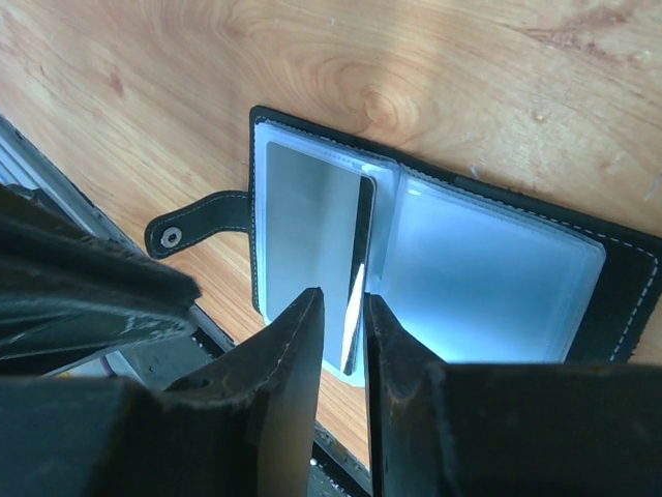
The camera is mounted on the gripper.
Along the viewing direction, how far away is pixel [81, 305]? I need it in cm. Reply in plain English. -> From where the picture was taken, pixel [81, 305] is about 13.3 centimeters away.
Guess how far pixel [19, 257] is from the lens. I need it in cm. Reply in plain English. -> The depth at pixel [19, 257] is 13.2 centimeters.
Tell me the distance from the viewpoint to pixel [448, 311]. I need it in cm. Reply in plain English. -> Measured from the camera, pixel [448, 311] is 13.9 centimeters away.
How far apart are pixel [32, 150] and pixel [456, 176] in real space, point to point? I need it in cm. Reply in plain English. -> The distance separating pixel [32, 150] and pixel [456, 176] is roughly 48.7 centimeters.
